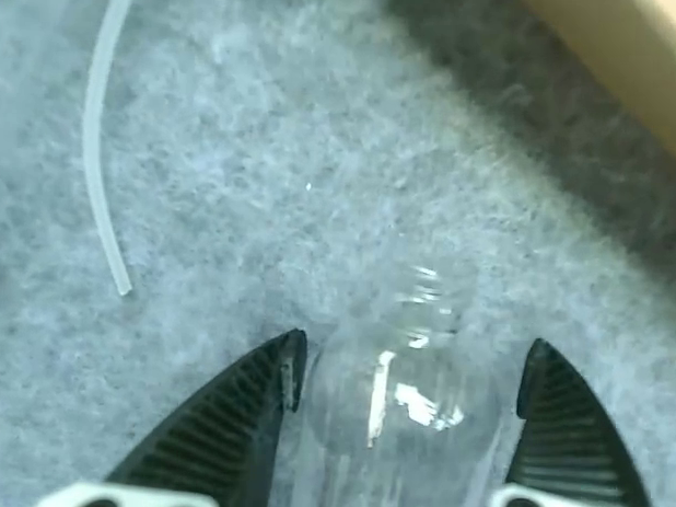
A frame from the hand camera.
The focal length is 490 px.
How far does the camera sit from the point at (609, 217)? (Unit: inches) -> 4.4 inches
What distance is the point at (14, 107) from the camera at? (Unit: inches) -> 4.4 inches
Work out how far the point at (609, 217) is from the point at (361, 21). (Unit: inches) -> 2.8 inches
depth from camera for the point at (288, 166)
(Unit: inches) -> 4.4 inches
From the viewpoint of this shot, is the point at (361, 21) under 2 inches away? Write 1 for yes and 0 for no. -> 0
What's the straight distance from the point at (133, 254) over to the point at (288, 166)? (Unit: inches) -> 1.7 inches
